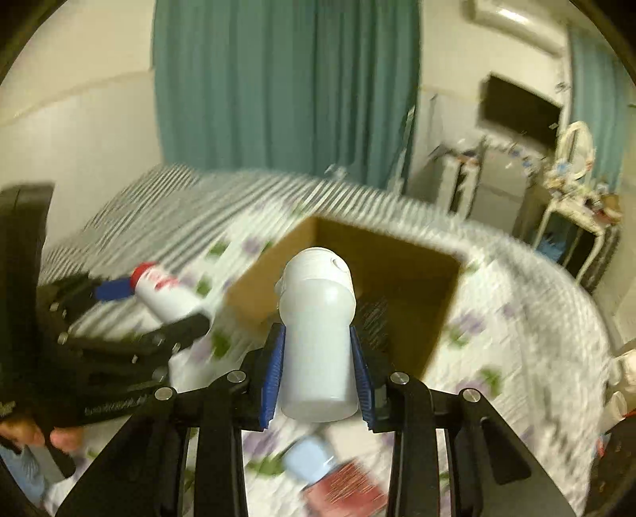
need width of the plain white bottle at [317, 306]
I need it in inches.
1.1in

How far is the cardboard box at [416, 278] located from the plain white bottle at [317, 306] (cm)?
26.0cm

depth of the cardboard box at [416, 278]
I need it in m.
0.328m

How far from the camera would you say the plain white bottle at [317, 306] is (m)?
0.109m

